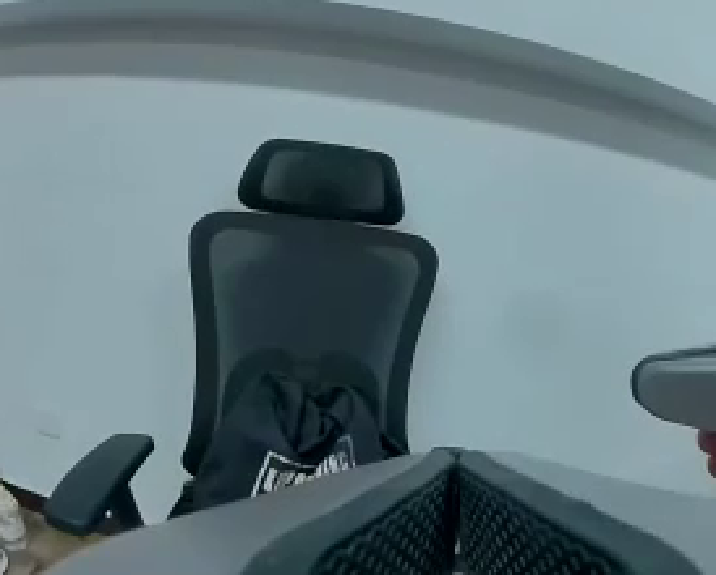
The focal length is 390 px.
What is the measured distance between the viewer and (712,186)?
0.843m

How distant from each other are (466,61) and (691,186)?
74.2 centimetres

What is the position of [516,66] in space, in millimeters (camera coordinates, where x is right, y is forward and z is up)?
(362, 810, 536)

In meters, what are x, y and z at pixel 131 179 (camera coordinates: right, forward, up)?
(-0.548, 0.899, 0.249)

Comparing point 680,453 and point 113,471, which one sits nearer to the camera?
point 113,471

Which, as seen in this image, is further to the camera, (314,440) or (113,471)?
(314,440)

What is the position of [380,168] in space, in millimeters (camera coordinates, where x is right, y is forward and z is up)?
(43, 833, 258)

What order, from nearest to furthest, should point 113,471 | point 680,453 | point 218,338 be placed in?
point 113,471 → point 218,338 → point 680,453

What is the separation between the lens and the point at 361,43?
32.69 inches

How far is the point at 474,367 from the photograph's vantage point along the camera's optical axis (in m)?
0.918

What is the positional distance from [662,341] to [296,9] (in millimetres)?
1255

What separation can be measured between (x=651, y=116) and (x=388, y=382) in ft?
3.251

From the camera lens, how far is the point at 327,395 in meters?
0.682

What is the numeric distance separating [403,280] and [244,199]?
37.3cm

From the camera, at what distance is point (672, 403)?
12.4cm

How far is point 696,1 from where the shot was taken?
0.612 m

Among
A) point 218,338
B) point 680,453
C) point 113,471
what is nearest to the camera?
point 113,471

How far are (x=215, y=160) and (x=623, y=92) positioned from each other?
40.28 inches

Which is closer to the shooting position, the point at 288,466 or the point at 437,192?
the point at 288,466

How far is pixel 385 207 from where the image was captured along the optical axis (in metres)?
0.832

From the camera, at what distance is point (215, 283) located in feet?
2.679

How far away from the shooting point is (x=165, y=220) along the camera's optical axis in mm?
908

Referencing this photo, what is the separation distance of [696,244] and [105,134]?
5.273 feet
